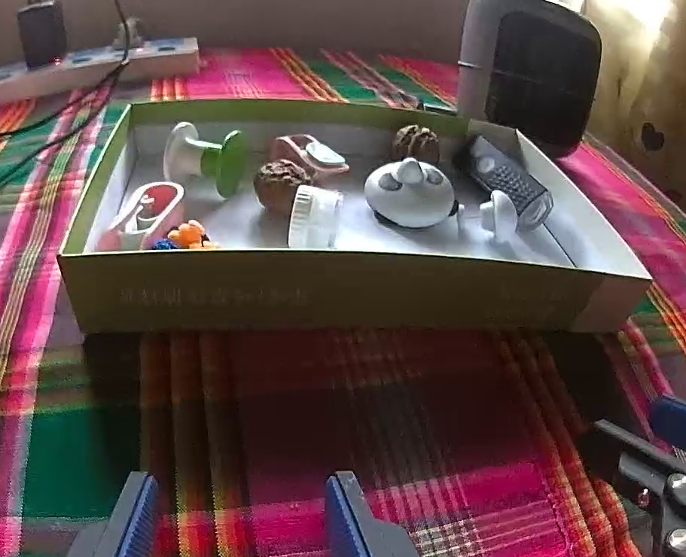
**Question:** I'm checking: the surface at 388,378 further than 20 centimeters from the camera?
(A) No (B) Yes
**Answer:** (A) No

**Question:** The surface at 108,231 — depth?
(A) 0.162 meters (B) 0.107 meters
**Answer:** (A) 0.162 meters

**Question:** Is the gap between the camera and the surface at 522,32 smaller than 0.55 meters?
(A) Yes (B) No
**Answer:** (A) Yes

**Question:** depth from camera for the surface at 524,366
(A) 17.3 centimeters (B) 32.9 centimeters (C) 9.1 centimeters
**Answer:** (A) 17.3 centimeters

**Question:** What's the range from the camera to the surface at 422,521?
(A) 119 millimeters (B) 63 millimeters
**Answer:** (A) 119 millimeters

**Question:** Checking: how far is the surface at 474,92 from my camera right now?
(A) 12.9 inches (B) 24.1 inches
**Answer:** (A) 12.9 inches

